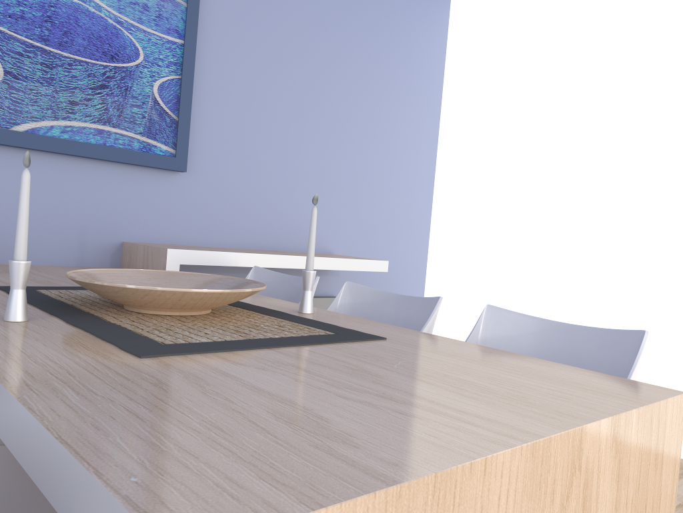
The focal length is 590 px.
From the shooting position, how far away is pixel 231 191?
3085mm

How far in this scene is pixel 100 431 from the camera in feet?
2.05

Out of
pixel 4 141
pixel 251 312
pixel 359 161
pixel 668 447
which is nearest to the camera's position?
pixel 668 447

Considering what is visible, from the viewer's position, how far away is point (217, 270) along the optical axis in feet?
10.1

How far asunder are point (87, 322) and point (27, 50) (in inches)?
63.9

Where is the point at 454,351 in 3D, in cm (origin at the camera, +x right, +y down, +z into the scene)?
(25, 21, 130)

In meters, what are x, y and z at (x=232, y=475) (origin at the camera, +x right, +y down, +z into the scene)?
(-0.10, 0.20, 0.54)

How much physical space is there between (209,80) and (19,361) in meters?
2.32

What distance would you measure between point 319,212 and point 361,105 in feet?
2.39

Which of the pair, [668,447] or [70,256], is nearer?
[668,447]

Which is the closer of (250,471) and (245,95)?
(250,471)

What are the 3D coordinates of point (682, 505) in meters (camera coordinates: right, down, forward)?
(1.36, 0.99, 2.35)

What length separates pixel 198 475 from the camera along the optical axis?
536mm

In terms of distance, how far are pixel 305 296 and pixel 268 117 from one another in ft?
5.76

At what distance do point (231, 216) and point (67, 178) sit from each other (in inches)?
32.5

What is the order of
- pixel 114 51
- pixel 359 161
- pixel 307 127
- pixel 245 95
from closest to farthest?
pixel 114 51 < pixel 245 95 < pixel 307 127 < pixel 359 161

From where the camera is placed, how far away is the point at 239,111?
10.1 feet

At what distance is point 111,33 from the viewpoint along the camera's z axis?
8.37ft

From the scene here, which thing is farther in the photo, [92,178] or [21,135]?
[92,178]

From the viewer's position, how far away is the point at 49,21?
7.82 ft

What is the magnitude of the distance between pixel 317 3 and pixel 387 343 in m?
2.63

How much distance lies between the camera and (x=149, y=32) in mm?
2661

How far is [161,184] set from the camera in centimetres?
283
